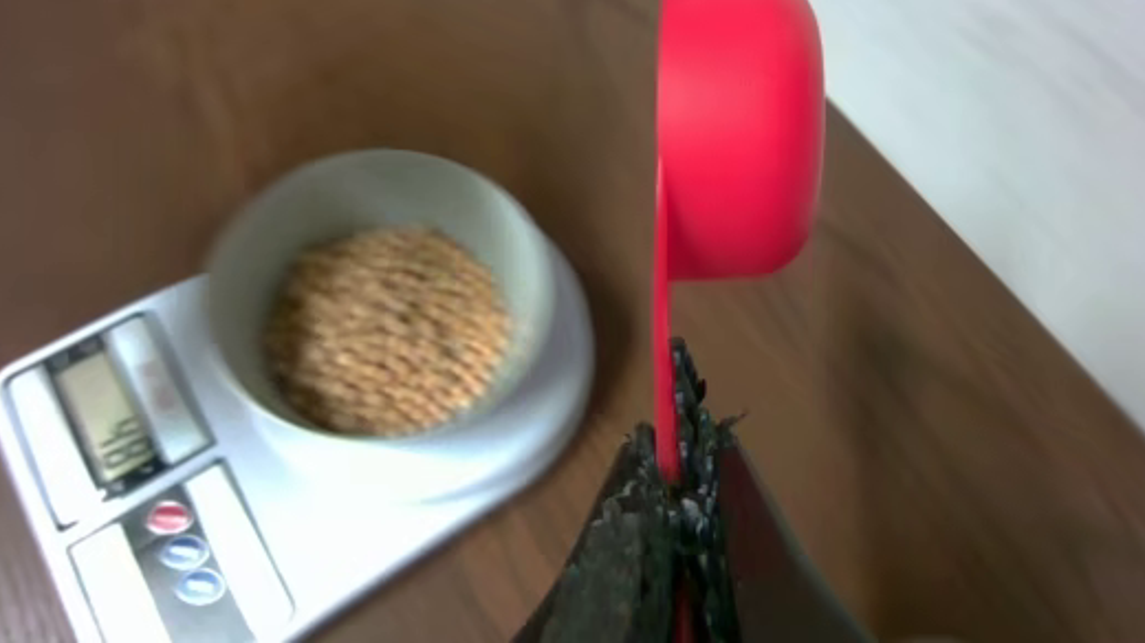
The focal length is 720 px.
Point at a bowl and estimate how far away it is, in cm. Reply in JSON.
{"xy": [366, 190], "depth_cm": 29.6}
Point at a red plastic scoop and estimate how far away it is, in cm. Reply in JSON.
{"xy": [727, 135], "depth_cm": 9.9}
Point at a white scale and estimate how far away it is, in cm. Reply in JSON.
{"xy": [219, 529], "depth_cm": 26.4}
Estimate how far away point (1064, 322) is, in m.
0.428
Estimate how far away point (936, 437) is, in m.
0.382
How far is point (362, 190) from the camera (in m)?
0.296
